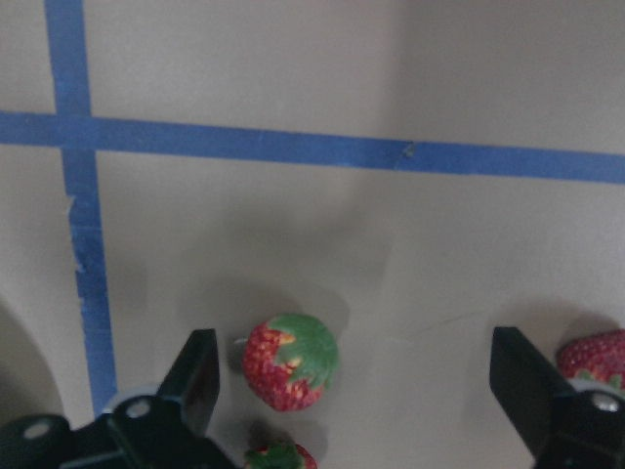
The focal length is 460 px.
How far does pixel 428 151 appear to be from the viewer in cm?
14.5

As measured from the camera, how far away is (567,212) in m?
0.16

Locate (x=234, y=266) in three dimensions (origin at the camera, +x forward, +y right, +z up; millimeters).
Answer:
(156, -29, -11)

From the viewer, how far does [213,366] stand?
0.14m

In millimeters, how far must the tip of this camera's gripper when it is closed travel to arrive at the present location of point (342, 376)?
27

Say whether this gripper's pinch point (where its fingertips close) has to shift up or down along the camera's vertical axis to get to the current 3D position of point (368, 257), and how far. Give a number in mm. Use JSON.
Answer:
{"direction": "up", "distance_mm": 30}

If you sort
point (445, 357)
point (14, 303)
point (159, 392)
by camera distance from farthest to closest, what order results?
point (445, 357) → point (14, 303) → point (159, 392)

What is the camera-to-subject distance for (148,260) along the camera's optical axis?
15.2 centimetres

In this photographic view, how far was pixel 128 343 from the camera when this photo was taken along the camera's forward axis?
0.16 meters

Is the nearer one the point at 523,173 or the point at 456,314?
the point at 523,173

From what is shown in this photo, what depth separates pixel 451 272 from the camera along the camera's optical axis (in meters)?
0.16

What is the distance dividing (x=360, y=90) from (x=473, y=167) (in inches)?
1.77

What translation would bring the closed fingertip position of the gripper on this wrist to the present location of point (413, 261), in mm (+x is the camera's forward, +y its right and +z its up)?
(1, 21, 29)

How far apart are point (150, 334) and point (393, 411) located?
10.1 cm

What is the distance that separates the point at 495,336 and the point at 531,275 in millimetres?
39

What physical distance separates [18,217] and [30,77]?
44mm

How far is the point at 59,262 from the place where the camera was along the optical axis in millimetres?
149

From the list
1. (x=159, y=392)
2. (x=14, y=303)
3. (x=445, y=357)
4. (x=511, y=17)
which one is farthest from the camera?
(x=445, y=357)

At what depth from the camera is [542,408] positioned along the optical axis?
0.11 m

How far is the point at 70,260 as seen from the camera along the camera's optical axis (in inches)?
5.89

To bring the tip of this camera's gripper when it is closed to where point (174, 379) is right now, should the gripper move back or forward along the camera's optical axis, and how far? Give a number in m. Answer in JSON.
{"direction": "back", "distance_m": 0.046}

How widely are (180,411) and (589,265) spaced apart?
0.486 ft

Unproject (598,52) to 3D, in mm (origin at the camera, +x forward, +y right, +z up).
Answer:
(137, 84, 54)

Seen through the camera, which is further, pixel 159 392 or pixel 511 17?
pixel 511 17

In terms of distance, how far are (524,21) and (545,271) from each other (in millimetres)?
86

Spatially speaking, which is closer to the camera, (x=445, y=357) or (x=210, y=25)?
(x=210, y=25)

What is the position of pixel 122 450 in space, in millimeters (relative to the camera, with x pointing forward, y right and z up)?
(87, -38, -42)
